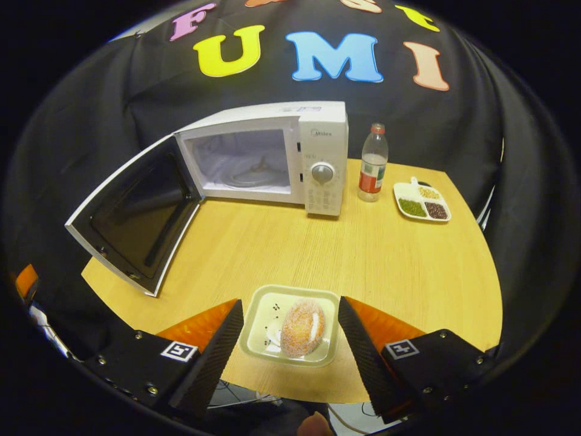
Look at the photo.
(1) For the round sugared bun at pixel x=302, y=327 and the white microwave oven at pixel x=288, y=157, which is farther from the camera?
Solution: The white microwave oven.
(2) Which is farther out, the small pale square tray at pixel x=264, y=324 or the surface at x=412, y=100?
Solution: The surface at x=412, y=100.
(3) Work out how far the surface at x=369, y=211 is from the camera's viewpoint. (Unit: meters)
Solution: Approx. 0.437m.
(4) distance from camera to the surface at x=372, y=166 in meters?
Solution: Approx. 0.392m.
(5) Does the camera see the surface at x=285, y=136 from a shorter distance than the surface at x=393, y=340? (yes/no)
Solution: No.
